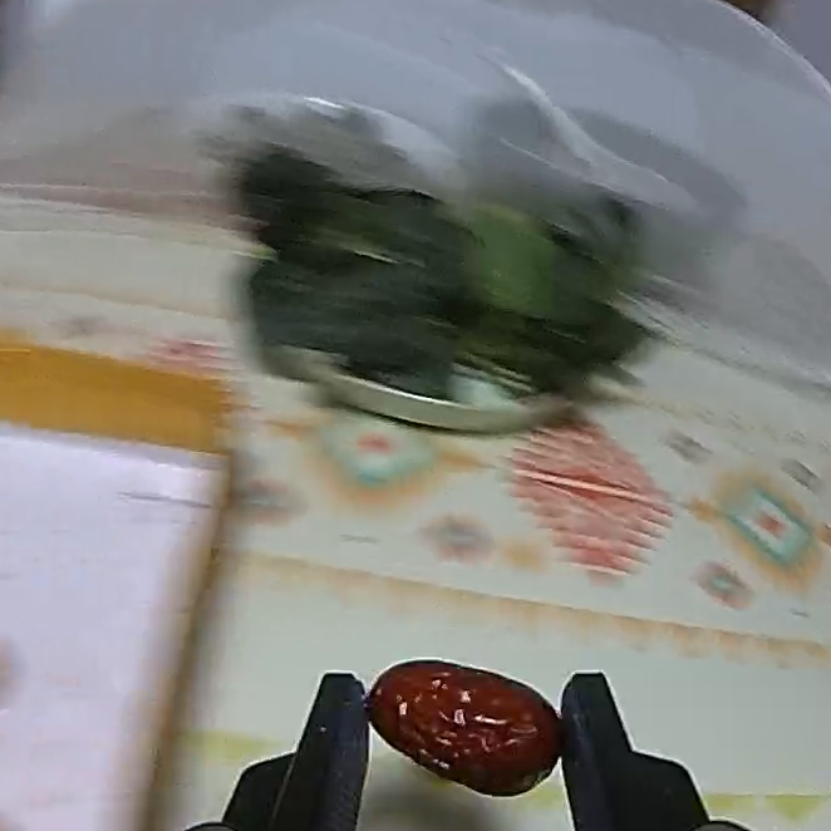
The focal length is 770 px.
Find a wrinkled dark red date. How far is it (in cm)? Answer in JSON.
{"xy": [482, 729], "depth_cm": 11.2}
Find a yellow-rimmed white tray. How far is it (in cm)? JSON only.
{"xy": [21, 491], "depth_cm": 24.6}
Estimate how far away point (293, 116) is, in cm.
49.0
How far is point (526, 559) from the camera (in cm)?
29.0
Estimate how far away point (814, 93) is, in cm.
42.1
